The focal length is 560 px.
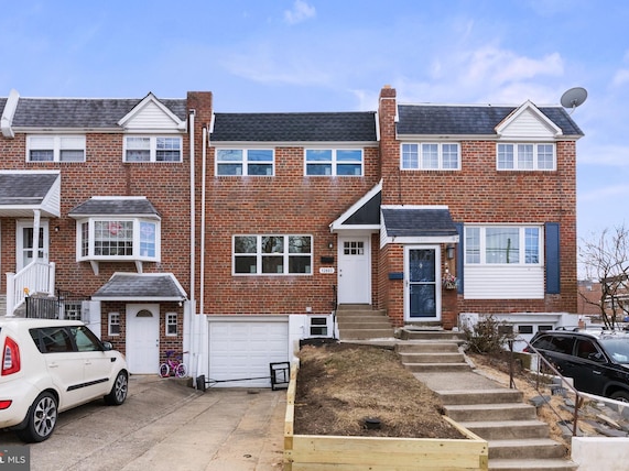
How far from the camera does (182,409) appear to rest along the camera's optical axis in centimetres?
1148

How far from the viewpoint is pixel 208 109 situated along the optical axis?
54.3 feet

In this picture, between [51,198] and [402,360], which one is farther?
[51,198]

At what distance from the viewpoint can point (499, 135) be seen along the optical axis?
15883 mm

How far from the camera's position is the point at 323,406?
7.78 metres

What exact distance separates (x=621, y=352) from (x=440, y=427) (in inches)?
206

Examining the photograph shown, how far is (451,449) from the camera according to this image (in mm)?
6144

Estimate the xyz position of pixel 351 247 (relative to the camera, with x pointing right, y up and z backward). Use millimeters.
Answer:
(1089, -337, -16424)

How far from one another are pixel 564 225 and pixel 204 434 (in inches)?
467

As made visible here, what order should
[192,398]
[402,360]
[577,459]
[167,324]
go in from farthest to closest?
[167,324]
[192,398]
[402,360]
[577,459]

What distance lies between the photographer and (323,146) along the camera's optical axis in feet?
54.3

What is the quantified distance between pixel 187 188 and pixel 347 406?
33.5 feet

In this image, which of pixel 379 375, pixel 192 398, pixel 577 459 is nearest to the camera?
pixel 577 459

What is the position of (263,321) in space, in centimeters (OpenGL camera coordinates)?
(-148, -252, -1640)

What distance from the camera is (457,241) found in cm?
1428

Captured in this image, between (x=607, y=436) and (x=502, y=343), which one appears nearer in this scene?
(x=607, y=436)

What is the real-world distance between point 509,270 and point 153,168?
10.5 m

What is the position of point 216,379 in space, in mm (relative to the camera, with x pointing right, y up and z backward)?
(-2835, -4157, -16257)

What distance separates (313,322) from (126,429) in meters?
8.26

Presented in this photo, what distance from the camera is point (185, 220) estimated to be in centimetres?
1621

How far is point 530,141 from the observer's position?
52.7ft

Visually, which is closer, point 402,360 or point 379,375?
point 379,375

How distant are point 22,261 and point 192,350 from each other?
5.42 meters
